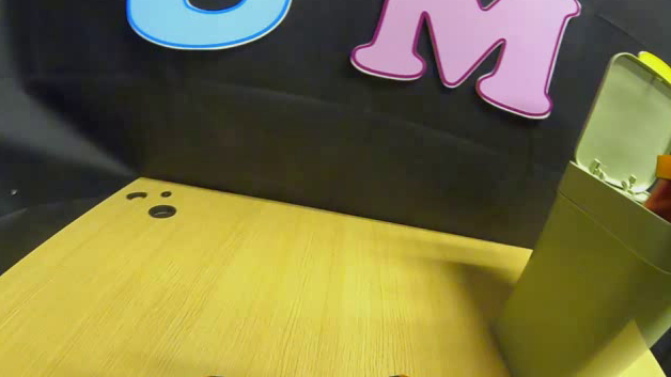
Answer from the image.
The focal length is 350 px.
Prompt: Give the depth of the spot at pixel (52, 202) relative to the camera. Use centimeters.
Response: Approximately 58.8 cm.

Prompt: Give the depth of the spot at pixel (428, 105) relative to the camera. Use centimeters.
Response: Approximately 56.3 cm.

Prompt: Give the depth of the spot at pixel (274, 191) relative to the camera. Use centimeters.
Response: Approximately 68.7 cm.

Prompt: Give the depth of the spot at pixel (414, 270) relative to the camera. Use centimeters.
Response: Approximately 58.8 cm.

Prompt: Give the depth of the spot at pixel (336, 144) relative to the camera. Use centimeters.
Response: Approximately 61.9 cm.

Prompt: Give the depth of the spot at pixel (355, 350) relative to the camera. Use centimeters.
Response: Approximately 38.1 cm.

